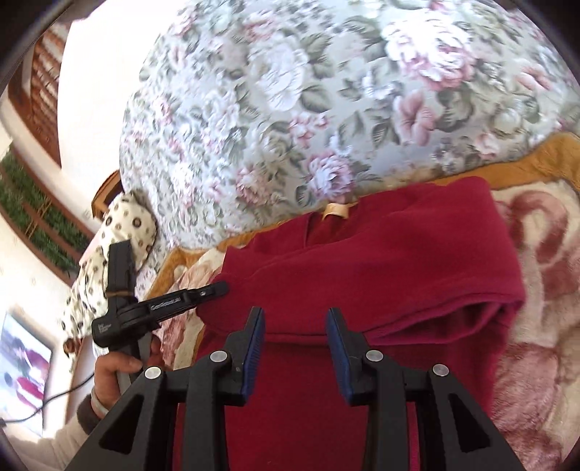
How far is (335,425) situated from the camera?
0.419 ft

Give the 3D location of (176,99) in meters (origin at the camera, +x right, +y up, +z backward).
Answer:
(-0.260, 0.356, -0.360)

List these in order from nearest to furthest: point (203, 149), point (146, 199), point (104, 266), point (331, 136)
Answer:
point (331, 136), point (203, 149), point (104, 266), point (146, 199)

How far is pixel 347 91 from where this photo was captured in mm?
229

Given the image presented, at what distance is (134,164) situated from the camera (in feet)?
1.909

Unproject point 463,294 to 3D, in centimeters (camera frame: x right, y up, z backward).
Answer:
(10.2, -2.2, -10.3)

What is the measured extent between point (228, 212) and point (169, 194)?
10.36 inches

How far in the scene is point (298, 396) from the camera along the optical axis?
163mm

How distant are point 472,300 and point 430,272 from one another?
0.037m

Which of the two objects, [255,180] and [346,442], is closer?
[346,442]

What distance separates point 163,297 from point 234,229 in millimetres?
333

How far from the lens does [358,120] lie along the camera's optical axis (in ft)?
0.802

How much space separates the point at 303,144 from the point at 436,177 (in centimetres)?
19.6

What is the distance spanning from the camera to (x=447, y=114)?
0.175 m

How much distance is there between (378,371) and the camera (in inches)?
2.66

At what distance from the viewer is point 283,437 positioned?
142mm

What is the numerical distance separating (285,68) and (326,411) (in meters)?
0.421

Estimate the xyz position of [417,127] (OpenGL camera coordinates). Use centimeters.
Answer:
(15.3, 15.8, -20.8)

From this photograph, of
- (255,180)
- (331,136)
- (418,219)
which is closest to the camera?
(418,219)

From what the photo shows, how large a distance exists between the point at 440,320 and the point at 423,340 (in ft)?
0.060

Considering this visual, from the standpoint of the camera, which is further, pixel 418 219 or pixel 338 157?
pixel 338 157

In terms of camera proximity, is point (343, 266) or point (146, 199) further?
point (146, 199)

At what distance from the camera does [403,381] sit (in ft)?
0.200
